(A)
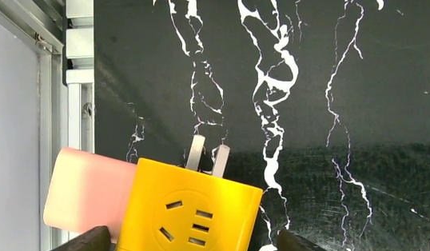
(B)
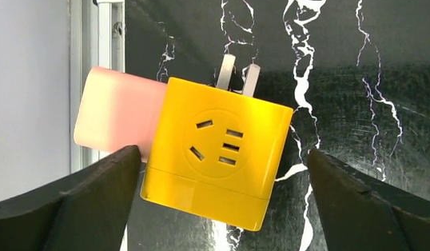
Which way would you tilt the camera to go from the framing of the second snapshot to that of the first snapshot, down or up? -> Up
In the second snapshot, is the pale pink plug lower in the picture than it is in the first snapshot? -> No
